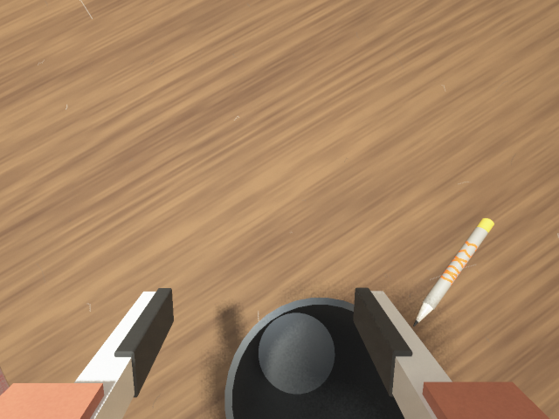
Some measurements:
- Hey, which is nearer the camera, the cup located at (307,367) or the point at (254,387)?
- the point at (254,387)
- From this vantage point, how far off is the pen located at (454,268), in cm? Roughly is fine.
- 24 cm
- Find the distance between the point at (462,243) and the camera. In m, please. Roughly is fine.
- 0.26 m
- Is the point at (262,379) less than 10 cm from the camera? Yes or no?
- no
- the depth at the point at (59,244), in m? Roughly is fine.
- 0.23 m
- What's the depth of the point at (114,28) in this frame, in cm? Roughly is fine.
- 27 cm
